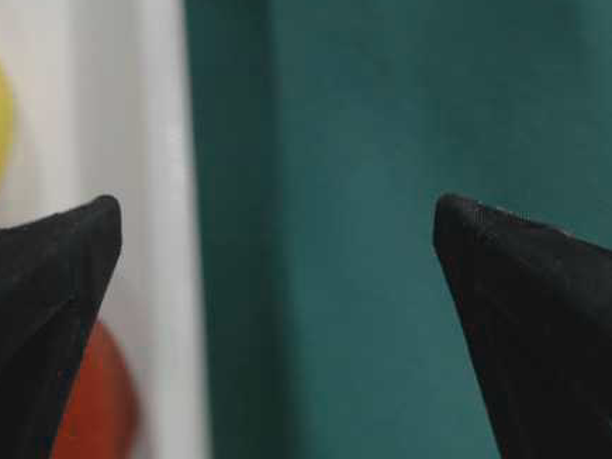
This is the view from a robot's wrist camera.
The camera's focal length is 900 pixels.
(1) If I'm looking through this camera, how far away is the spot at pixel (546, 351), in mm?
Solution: 119 mm
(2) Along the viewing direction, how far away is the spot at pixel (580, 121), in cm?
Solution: 21.7 cm
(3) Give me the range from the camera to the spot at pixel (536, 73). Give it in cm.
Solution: 22.0 cm
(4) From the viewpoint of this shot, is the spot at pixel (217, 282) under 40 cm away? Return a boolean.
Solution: True
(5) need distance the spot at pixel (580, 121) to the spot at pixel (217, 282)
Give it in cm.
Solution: 9.6 cm
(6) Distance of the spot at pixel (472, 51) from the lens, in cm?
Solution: 22.3 cm
